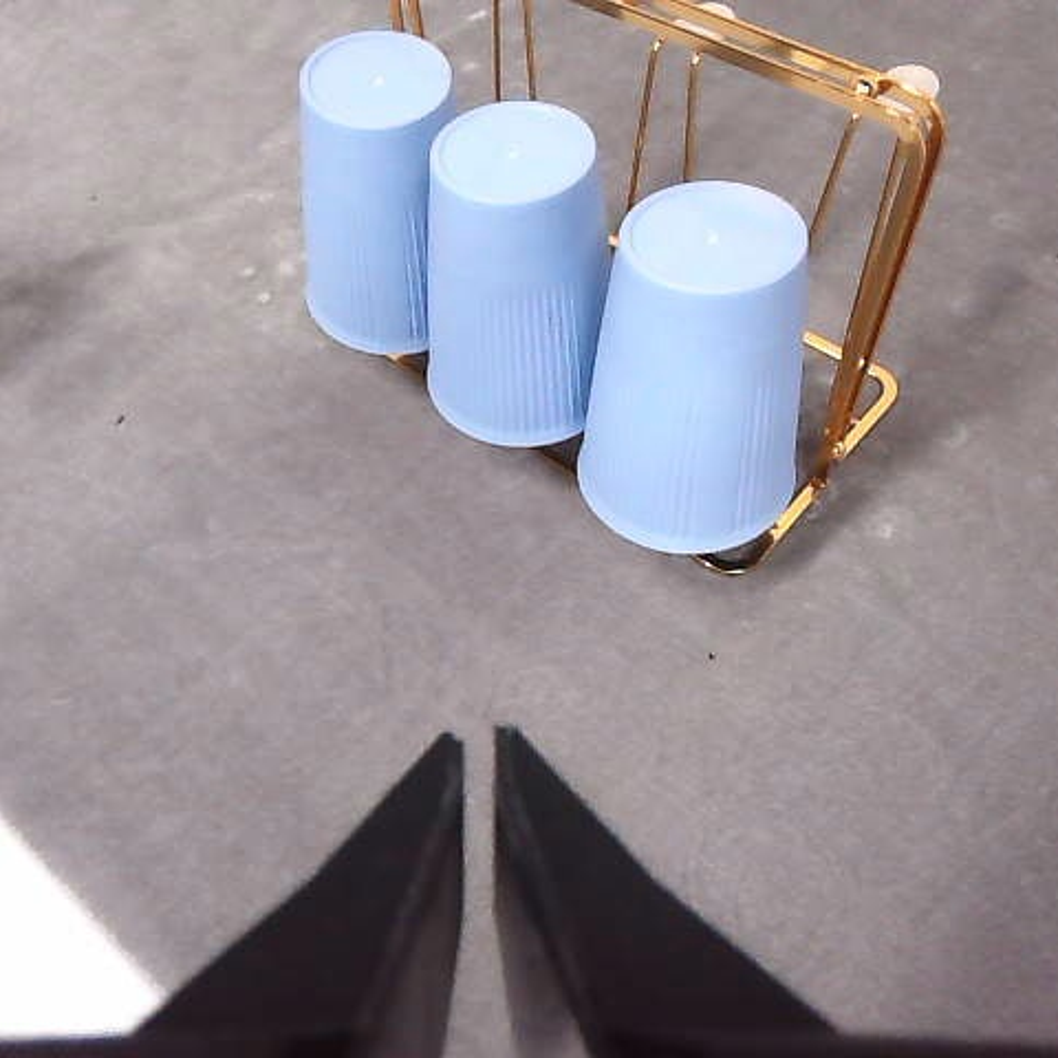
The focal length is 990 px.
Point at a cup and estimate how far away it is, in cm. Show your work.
Location: (693, 402)
Edge pixels: (681, 553), (705, 181)
Size in the image = √((705 − 681)² + (553 − 181)²) = 373 px
Real size ≈ 12.4 cm
Depth = focal length × real size / size in the image = 990 × 12.4 / 373 = 32.9 cm
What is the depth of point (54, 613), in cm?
42.8
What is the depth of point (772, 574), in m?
0.400
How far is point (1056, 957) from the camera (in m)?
0.315
